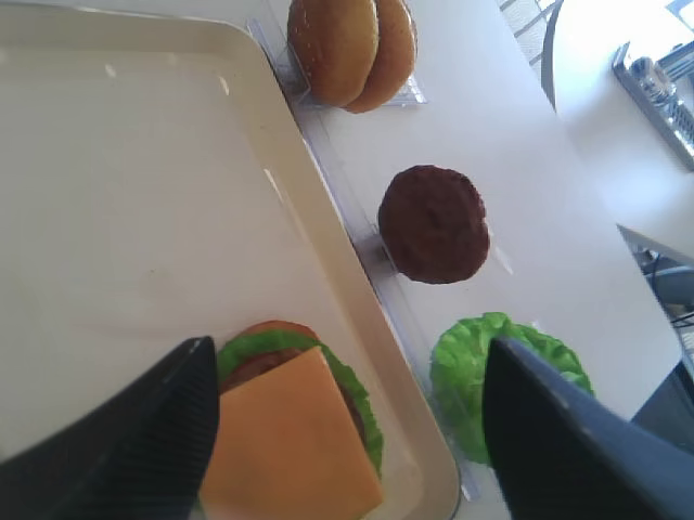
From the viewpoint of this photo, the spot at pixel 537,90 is 0.702 m away.
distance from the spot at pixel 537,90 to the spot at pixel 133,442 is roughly 0.719 m
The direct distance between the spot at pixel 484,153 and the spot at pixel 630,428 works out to 0.510 m.
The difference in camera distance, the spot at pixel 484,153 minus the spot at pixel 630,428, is 0.486 m.
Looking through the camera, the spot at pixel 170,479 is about 0.094 m away.
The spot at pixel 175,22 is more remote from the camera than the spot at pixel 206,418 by 0.241 m.
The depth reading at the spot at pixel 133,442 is 0.079 m.
